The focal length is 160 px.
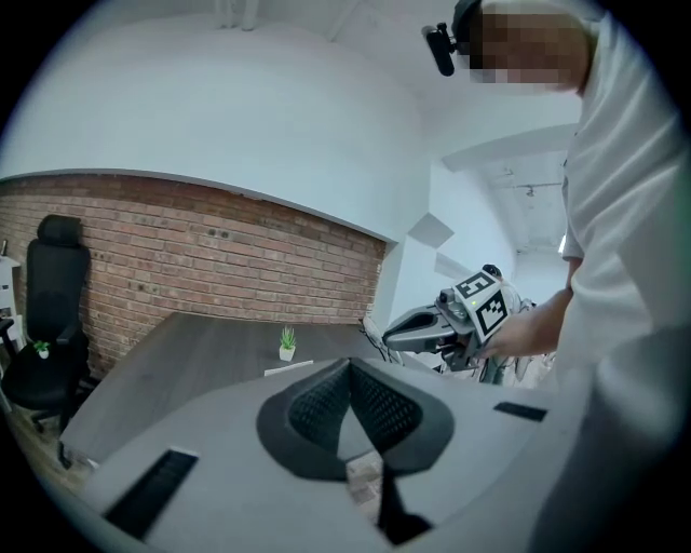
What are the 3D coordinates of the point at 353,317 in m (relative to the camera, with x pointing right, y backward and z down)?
(0.057, -1.197, 0.300)

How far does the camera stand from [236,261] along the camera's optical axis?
0.788m

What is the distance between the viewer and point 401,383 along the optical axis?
7.1 centimetres

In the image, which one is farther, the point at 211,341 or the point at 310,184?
the point at 310,184

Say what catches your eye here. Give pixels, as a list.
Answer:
- black office chair (50, 324)
- case (289, 368)

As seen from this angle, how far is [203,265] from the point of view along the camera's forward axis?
702mm

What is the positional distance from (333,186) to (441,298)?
84.2 cm

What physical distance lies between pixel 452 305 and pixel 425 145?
156.5cm

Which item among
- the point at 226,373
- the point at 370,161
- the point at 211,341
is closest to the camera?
the point at 226,373

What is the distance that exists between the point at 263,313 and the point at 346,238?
709 mm

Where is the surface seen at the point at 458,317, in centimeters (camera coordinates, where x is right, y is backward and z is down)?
(16.5, -20.8, 5.9)

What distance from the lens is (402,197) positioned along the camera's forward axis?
1099mm

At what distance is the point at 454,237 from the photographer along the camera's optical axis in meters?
1.484

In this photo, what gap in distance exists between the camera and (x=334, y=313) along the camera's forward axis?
1.113 meters

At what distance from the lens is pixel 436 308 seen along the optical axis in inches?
10.44

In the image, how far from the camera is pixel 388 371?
0.088 metres

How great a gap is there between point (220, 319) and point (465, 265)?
233.5 centimetres

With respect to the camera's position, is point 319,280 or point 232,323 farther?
point 319,280
